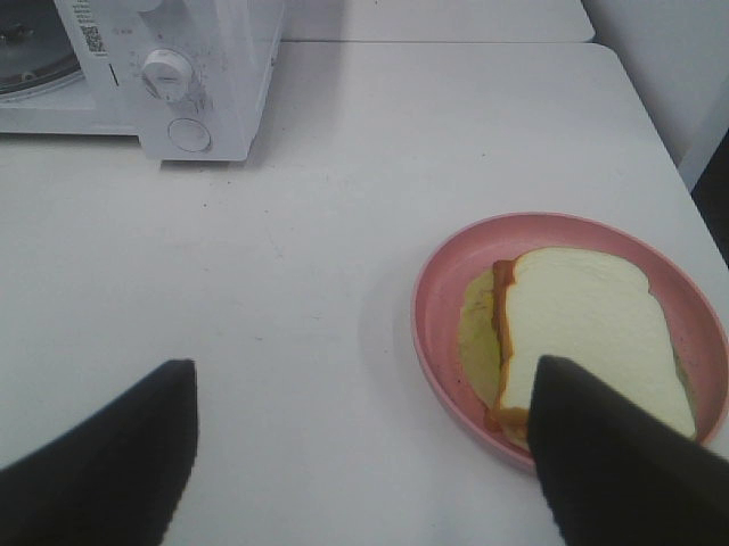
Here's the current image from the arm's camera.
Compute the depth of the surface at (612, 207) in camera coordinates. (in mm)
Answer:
504
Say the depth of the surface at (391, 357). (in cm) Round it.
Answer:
40
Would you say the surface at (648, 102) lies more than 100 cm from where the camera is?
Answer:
no
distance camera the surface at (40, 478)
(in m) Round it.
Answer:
0.07
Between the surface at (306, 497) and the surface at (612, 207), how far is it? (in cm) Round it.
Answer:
35
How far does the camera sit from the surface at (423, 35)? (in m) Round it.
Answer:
0.70
